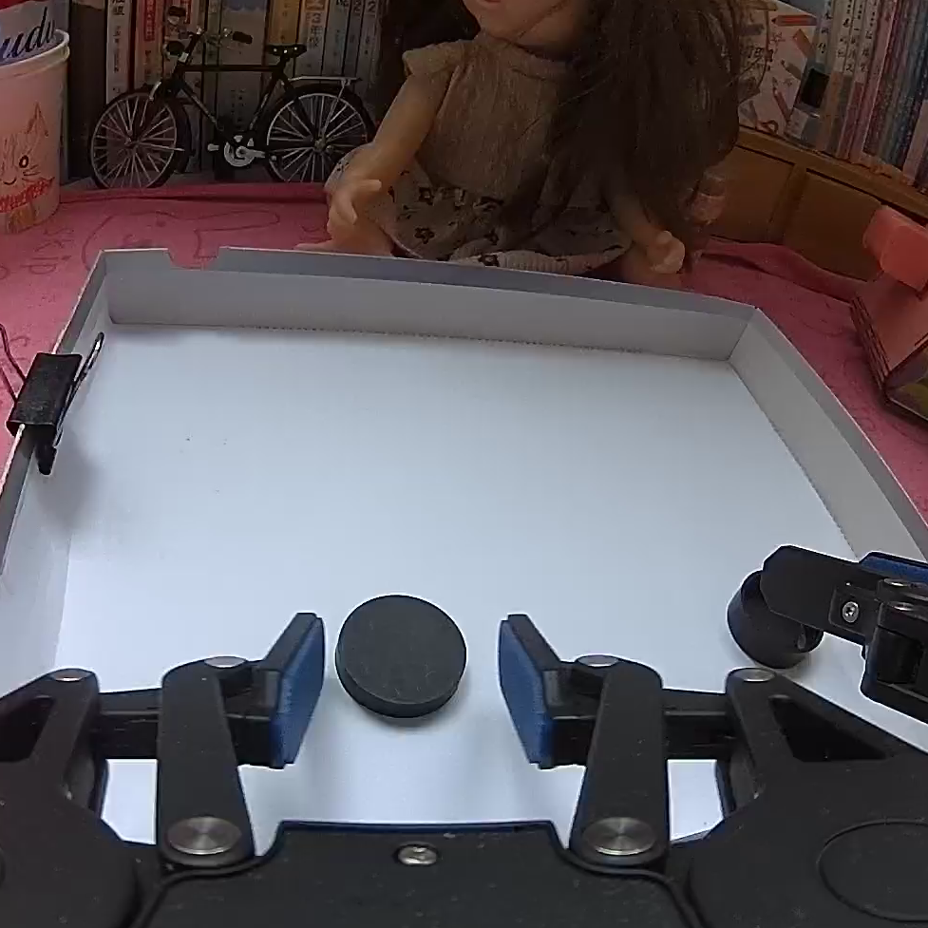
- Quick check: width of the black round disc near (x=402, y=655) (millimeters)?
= 33
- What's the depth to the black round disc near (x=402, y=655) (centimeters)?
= 17.6
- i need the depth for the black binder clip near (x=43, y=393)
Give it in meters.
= 0.183
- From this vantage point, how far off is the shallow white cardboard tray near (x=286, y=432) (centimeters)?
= 24.2
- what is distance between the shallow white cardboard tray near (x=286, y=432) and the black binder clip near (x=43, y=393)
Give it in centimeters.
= 8.6
